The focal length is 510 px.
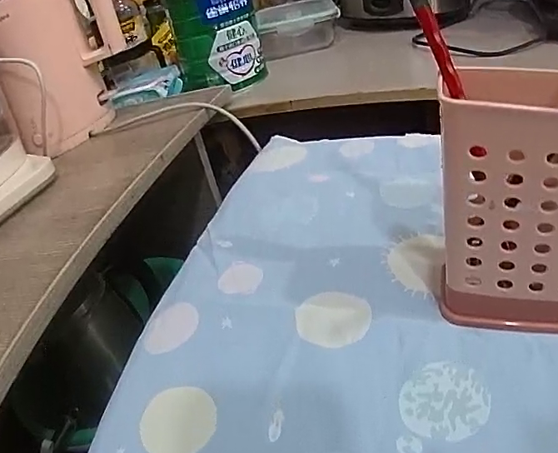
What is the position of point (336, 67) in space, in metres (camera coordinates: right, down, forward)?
(0.073, -0.232, 0.722)

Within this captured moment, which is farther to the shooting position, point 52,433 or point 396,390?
point 52,433

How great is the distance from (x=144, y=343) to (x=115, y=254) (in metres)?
0.323

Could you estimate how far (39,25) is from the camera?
570 millimetres

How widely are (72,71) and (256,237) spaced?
0.398 metres

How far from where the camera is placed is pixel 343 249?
0.377m

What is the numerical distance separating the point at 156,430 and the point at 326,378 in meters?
0.108

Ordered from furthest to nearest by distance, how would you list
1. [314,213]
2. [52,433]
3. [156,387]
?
1. [52,433]
2. [314,213]
3. [156,387]

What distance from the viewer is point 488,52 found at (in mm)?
655

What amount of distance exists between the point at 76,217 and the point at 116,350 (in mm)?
215

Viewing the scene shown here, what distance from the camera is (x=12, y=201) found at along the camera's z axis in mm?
525

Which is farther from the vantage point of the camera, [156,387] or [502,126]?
[156,387]

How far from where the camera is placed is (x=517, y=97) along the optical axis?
262mm

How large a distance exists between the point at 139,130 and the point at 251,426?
1.469 feet

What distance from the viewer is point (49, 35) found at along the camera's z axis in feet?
1.913

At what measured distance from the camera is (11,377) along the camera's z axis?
0.323 metres

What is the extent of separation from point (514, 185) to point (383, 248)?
14.5 centimetres

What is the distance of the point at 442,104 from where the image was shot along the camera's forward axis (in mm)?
228

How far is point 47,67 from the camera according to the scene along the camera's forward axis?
1.951 ft

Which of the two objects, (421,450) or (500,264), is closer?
(421,450)

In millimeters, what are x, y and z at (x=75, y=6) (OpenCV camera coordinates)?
(-283, -296, 601)

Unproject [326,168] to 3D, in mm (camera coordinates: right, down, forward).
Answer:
(44, -55, 489)

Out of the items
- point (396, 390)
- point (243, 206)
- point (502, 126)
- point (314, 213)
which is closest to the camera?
point (502, 126)
